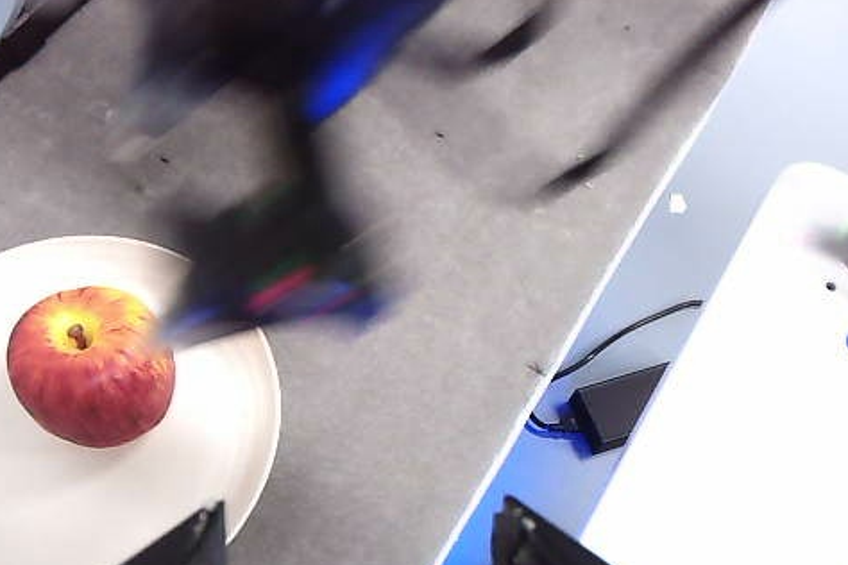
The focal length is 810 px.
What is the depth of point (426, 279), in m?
0.455
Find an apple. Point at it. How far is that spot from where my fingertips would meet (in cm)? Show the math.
Where the fingertips would meet: pixel (361, 526), depth ≈ 13.3 cm
Apple: pixel (92, 378), depth ≈ 33.5 cm
Ahead = object depth - fingertip depth = 33.5 - 13.3 = 20.2 cm
Right of the fingertips ≈ -11.1 cm
Down from the fingertips ≈ -2.0 cm
Distance = sqrt(ahead^2 + right^2 + down^2) = sqrt(20.2^2 + (-11.1)^2 + (-2.0)^2) = 23.1 cm
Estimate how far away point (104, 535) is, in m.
0.386
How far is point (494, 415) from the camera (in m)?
0.421
